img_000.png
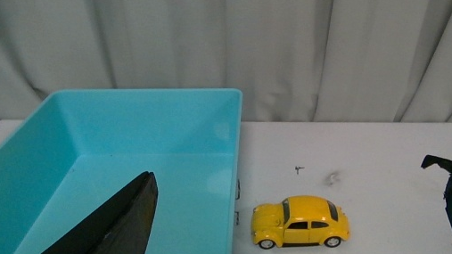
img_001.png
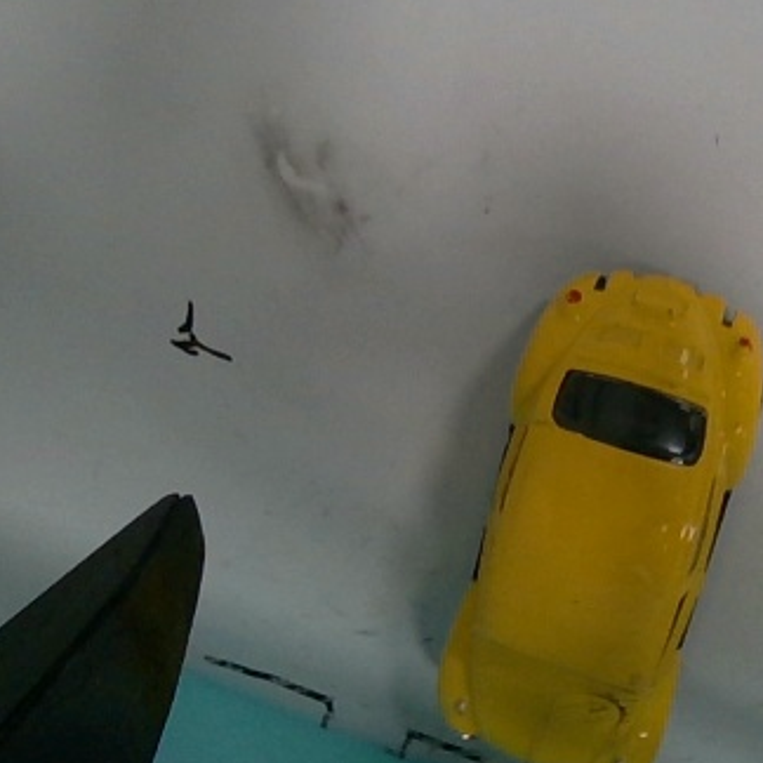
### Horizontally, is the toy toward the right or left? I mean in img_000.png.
right

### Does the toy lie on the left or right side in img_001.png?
right

